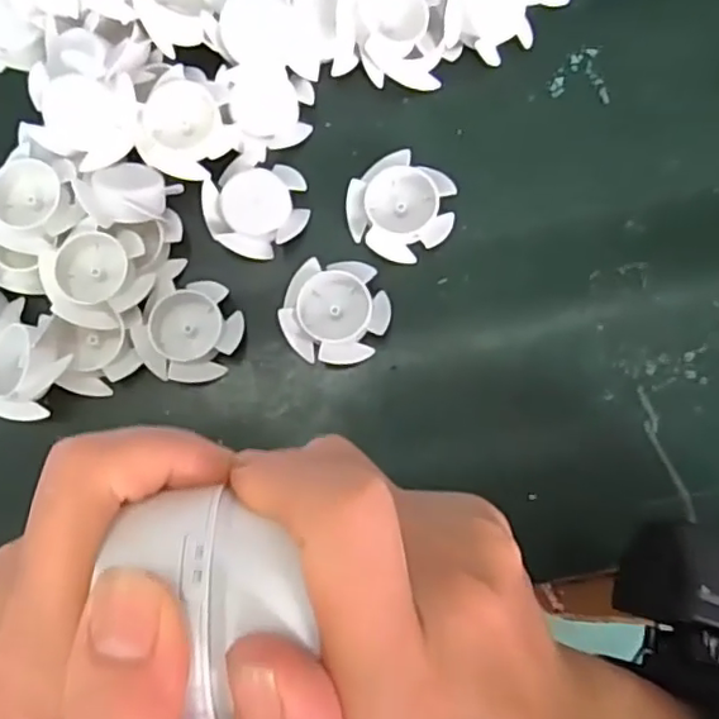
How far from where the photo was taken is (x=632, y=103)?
28.9 centimetres

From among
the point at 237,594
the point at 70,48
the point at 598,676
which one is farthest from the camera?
the point at 70,48

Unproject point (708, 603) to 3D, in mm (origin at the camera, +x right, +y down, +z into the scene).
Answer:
(91, 64, 193)

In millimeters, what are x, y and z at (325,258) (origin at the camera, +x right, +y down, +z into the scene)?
(-14, -41, 282)

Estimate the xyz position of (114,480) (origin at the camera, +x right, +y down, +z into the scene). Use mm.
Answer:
(-53, 26, 148)

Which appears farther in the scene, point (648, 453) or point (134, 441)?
point (648, 453)

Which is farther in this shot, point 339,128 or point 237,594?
point 339,128

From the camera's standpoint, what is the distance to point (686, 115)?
0.29 metres

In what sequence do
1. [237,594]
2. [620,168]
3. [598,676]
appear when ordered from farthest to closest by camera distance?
1. [620,168]
2. [598,676]
3. [237,594]

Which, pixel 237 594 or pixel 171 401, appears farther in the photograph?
pixel 171 401

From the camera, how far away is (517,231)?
280 millimetres

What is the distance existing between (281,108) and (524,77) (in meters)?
0.10

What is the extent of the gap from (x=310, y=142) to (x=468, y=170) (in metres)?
0.07

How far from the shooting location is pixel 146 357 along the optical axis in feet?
0.88

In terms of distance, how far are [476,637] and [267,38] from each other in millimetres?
227

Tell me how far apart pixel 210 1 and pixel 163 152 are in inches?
2.54

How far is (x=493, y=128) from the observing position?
0.29 m

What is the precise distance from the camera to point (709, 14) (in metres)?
0.29

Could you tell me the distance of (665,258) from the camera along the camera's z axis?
27.5 centimetres

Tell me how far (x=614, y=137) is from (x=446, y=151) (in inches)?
2.63

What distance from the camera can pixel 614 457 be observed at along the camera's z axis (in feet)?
0.87

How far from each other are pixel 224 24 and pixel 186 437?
7.22 inches

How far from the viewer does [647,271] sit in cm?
27.4
